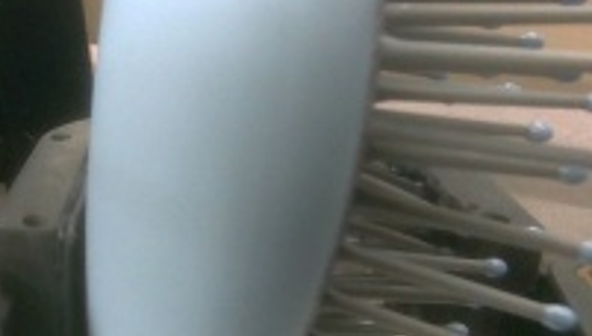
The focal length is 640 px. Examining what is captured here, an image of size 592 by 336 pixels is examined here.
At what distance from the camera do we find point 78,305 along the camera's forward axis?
7.5 centimetres

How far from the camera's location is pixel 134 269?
0.201ft

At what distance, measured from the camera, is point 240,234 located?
56 mm

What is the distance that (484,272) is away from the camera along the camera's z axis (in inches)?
3.20

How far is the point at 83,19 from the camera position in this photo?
1348mm

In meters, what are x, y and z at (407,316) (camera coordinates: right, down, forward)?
(0.013, 0.017, 0.081)

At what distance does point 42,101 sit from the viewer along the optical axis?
142.1 centimetres

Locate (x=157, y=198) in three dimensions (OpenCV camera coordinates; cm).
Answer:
(-1.3, 0.3, 5.8)

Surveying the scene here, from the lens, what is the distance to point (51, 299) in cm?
7.3

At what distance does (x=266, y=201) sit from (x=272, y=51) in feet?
0.042

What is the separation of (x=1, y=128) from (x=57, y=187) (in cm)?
149.0

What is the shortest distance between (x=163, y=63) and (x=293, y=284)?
0.023m

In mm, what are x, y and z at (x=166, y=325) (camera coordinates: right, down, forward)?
(-12, 15, 61)

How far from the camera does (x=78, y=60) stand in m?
1.390

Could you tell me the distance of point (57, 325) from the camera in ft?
0.243
